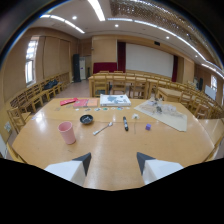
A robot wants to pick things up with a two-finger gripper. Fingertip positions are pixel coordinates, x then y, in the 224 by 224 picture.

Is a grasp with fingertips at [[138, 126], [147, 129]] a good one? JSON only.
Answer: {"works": false, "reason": "finger_hits_object"}

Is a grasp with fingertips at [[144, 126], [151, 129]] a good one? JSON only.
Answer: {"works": true}

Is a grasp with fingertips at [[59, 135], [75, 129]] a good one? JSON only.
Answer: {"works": true}

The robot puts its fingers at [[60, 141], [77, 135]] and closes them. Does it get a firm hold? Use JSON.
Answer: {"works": false, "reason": "misses"}

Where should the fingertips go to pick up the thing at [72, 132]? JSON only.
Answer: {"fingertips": [[58, 133], [74, 127]]}

